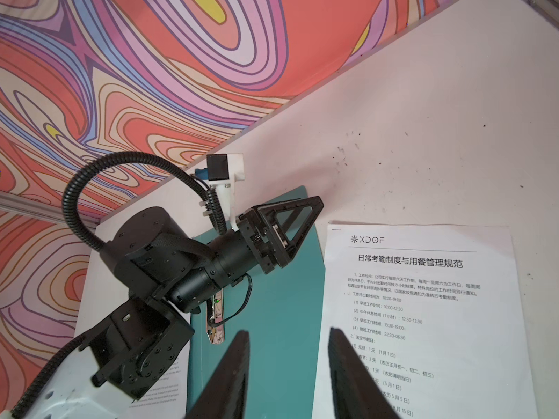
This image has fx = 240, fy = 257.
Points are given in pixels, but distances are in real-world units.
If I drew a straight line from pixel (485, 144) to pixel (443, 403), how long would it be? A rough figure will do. They're about 0.29 m apart.
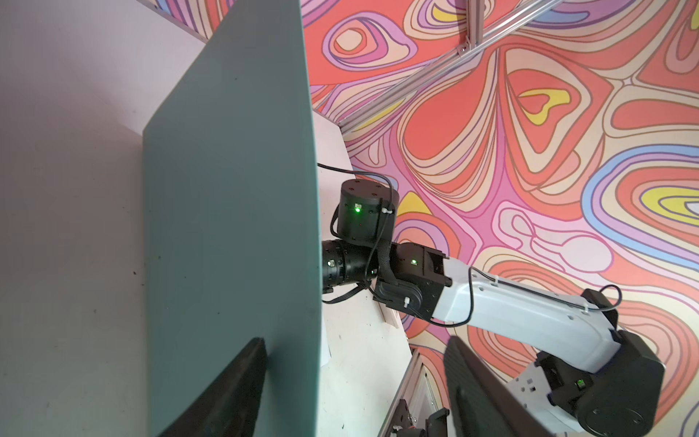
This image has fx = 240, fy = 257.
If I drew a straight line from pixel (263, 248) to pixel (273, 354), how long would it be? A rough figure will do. They're about 0.04 m apart.
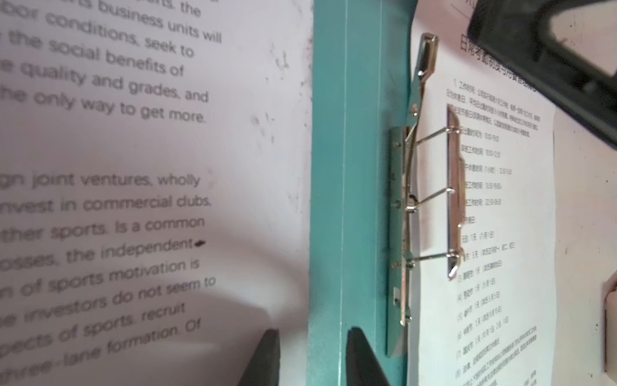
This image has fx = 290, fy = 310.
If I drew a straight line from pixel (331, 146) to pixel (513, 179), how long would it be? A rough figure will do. They're about 0.17 m apart.
